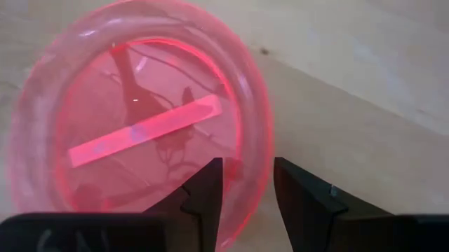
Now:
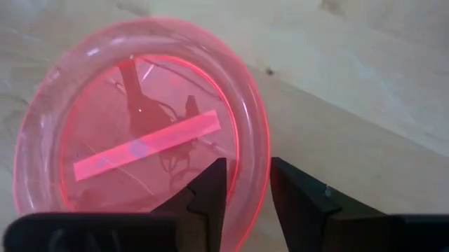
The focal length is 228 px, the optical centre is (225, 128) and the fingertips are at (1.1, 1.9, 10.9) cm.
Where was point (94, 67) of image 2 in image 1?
[88, 50]
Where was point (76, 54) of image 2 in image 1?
[68, 35]
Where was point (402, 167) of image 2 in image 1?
[400, 148]
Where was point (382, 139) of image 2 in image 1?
[380, 120]
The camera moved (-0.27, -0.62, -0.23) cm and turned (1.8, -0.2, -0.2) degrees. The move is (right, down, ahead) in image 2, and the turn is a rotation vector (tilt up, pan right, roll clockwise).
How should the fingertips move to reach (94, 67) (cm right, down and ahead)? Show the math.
Match in image 1: (88, 50)
Lens distortion: small
With the camera's turn undone = (88, 50) rotated by (-1.8, 0.2, 0.2) degrees = (91, 58)
Disparity in y = 58 − 67 = -9 px, too small to triangulate
Estimated depth ≈ 14.8 cm
Right of the camera = (x − centre x) × depth ÷ focal length = (94 − 225) × 14.8 ÷ 228 = -8.5 cm
Down from the camera = (y − centre y) × depth ÷ focal length = (67 − 128) × 14.8 ÷ 228 = -4.0 cm
Offset = (right, down, depth) − fingertips = (-8.5, -4.0, 14.8) − (1.1, 1.9, 10.9) = (-9.6, -5.9, 3.9) cm
If I closed now, would that point be between the fingertips? no
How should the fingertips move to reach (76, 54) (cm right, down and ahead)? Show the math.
Match in image 1: (68, 35)
Lens distortion: small
With the camera's turn undone = (68, 35) rotated by (-1.8, 0.2, 0.2) degrees = (71, 43)
Disparity in y = 43 − 54 = -11 px
Pixels from centre = 43 − 128 = -85 px
Depth = (focal length × move down − pixels from centre × move ahead) ÷ disparity = (228 × (-0.62) − (-85) × (-0.23)) ÷ (-11) = (-141.36 − 19.55) ÷ (-11) = -160.91 ÷ (-11) = 14.6 cm
Right of the camera ≈ -9.7 cm
Down from the camera ≈ -4.8 cm
Offset = (right, down, depth) − fingertips = (-9.7, -4.8, 14.6) − (1.1, 1.9, 10.9) = (-10.8, -6.7, 3.7) cm
If I closed now, would that point be between the fingertips? no
